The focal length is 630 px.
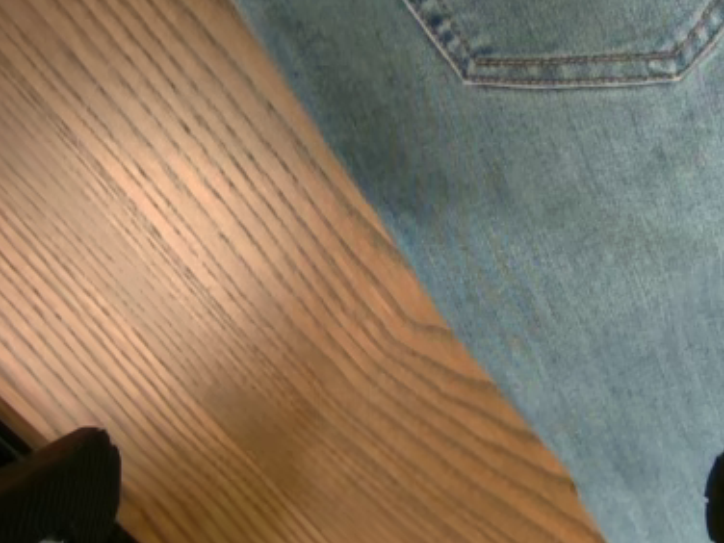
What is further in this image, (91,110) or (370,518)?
(370,518)

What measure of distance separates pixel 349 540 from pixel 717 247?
0.21 m

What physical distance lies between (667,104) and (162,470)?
0.850ft

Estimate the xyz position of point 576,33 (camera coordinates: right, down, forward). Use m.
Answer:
(0.067, -0.074, 0.186)

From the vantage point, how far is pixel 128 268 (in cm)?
24.7

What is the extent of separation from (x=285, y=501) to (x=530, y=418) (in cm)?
12.0

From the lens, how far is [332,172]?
0.717 feet

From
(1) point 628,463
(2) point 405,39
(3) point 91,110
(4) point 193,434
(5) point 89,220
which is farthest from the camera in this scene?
(4) point 193,434

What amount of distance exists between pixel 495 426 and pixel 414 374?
0.04m

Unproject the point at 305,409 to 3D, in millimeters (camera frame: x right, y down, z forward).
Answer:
(-23, 58, 269)

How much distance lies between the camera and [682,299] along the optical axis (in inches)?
8.79

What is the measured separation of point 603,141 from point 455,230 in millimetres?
59

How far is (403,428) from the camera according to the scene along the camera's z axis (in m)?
0.27

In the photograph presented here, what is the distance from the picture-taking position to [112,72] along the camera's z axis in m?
0.21

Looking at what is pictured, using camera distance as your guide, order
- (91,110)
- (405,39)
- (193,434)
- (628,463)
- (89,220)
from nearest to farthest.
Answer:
(405,39) → (91,110) → (89,220) → (628,463) → (193,434)

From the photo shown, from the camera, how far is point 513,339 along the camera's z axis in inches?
9.48

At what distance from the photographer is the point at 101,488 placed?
97mm

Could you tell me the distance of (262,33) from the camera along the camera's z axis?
0.20m

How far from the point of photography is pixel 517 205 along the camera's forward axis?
0.21 metres

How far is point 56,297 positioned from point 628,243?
0.22 m

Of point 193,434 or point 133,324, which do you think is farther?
point 193,434

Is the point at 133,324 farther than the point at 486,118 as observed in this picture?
Yes

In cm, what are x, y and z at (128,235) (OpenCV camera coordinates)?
(-8.6, -1.4, 24.1)
